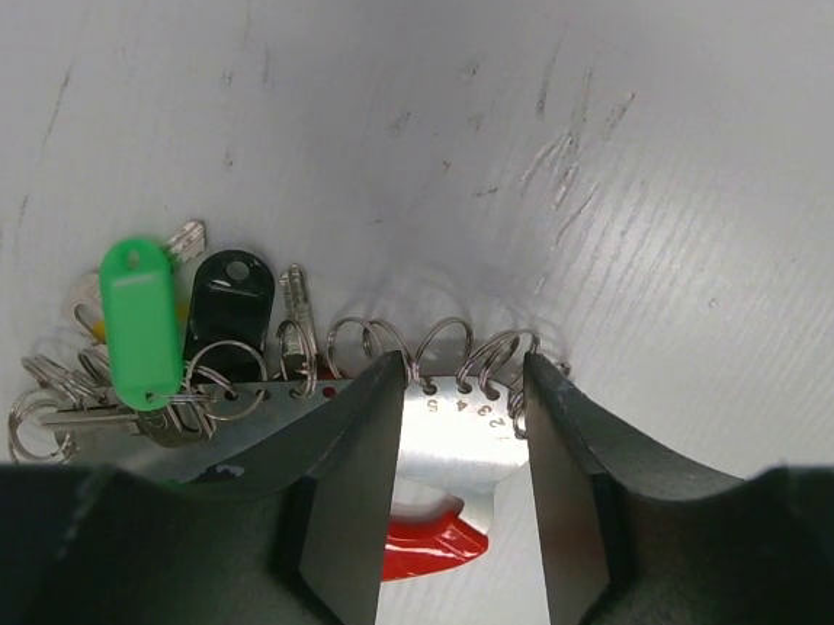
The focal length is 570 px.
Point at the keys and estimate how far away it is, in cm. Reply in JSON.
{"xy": [128, 416], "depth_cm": 17.2}
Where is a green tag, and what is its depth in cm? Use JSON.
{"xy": [141, 308], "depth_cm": 15.7}
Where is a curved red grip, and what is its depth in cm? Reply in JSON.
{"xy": [429, 545], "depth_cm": 19.3}
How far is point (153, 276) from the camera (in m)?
0.156
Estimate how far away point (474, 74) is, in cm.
13.8
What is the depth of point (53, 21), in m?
0.135
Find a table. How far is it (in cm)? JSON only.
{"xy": [654, 156], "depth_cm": 14.4}
